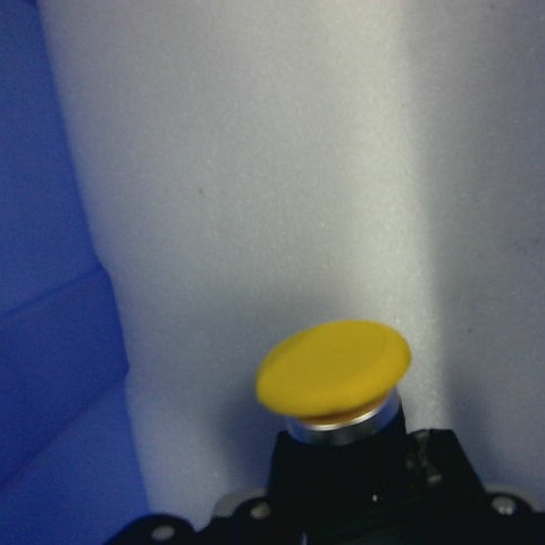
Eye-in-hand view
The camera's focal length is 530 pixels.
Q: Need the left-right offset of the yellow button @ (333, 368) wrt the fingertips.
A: Lining my fingers up with the yellow button @ (333, 368) takes a sideways move of 0.010 m to the left.
